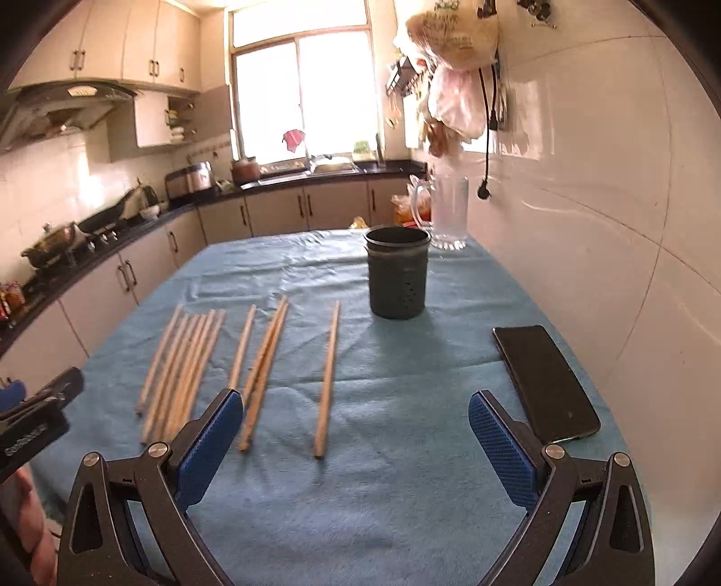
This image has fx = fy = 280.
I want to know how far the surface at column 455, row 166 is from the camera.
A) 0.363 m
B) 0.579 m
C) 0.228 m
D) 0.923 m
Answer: D
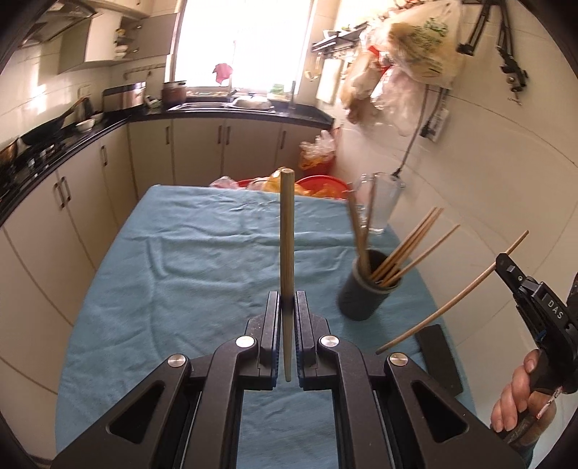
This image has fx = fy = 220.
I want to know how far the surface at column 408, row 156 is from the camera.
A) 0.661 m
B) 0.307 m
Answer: A
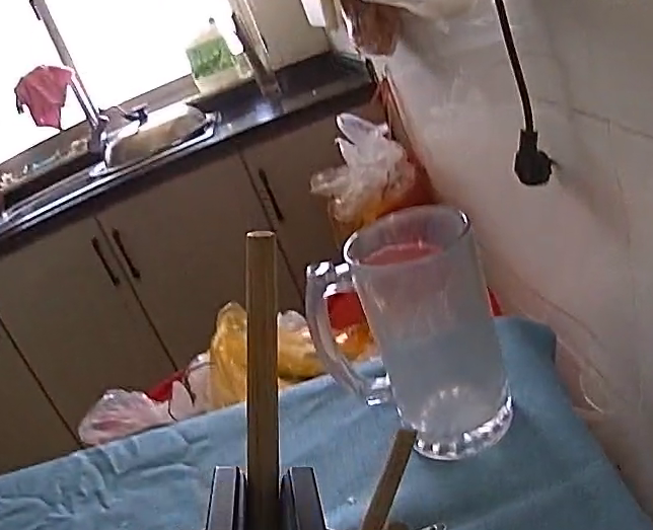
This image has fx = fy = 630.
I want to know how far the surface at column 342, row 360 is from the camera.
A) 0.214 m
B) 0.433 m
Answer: B
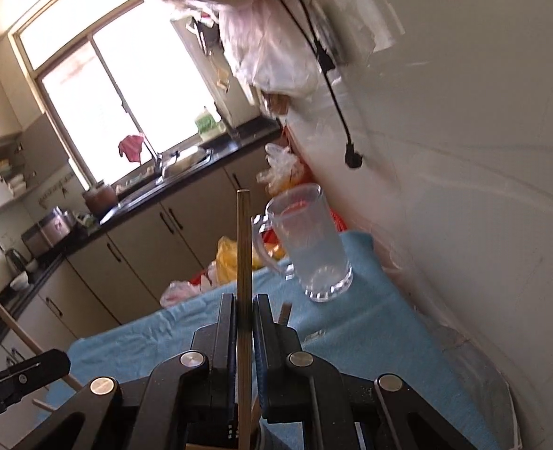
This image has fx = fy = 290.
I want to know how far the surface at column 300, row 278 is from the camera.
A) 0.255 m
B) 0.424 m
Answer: B
